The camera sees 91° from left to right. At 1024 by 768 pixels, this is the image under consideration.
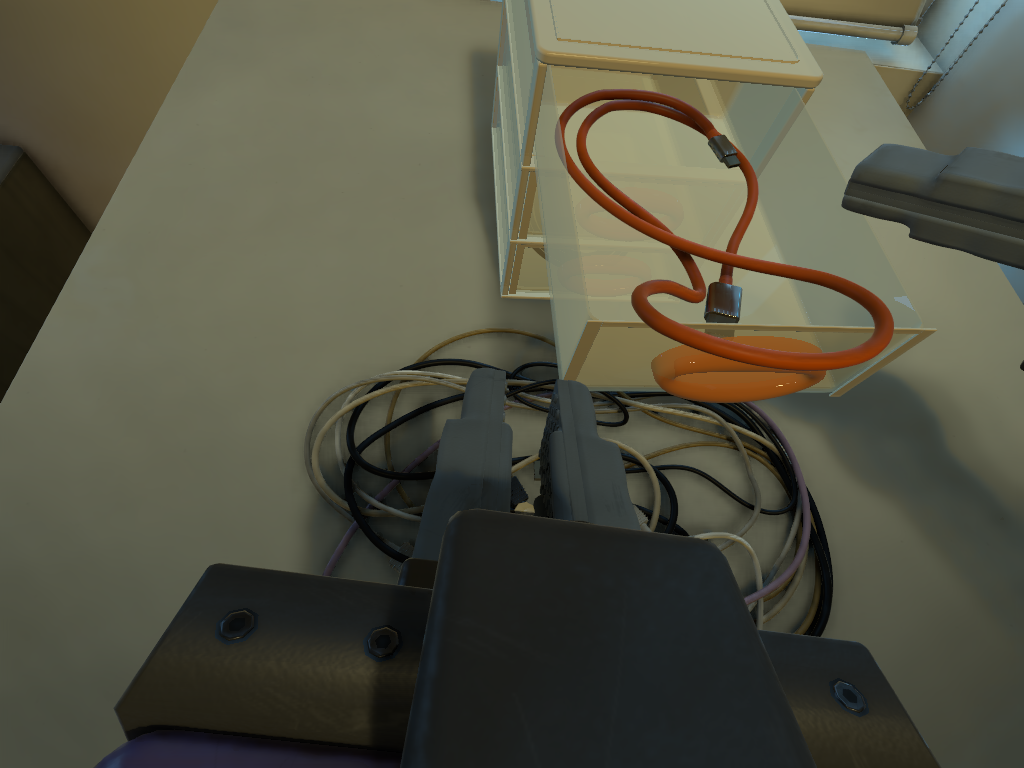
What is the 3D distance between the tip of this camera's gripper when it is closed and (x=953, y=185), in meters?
0.18

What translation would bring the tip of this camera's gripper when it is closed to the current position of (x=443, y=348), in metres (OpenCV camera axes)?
(-0.054, -0.035, 0.214)

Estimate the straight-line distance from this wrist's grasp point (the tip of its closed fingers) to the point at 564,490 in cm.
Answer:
5.2

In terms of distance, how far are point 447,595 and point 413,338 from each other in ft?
1.11

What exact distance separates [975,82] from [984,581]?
0.69 meters

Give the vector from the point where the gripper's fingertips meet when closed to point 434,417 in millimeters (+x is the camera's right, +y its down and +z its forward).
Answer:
(-56, 14, 186)

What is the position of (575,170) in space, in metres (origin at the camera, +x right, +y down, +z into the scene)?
(0.035, -0.118, 0.281)

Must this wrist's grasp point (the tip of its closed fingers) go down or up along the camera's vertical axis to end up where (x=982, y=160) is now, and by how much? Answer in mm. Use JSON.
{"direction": "up", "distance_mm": 94}

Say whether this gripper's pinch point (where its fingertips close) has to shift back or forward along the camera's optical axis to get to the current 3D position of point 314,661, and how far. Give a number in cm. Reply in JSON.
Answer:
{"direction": "back", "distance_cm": 9.8}

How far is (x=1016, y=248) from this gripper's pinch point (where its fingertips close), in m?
0.19

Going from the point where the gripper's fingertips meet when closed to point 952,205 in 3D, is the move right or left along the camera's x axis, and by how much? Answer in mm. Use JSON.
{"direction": "right", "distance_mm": 164}

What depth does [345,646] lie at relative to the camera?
0.202 ft

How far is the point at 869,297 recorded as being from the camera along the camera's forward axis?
19.8 centimetres

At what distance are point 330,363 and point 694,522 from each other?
269 mm

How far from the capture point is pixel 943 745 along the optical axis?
28.4cm

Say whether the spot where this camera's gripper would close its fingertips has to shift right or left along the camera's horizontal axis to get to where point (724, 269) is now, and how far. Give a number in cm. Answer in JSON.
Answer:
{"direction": "right", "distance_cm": 10.3}

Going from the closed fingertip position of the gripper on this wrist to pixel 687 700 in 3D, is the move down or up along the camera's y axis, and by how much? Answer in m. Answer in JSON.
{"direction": "down", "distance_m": 0.016}

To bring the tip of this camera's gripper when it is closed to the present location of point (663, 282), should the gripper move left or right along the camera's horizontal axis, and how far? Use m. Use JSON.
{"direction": "right", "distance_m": 0.059}

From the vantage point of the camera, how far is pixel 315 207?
0.42 metres

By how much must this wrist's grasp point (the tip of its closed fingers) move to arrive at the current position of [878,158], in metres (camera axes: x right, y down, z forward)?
(0.148, -0.102, 0.051)
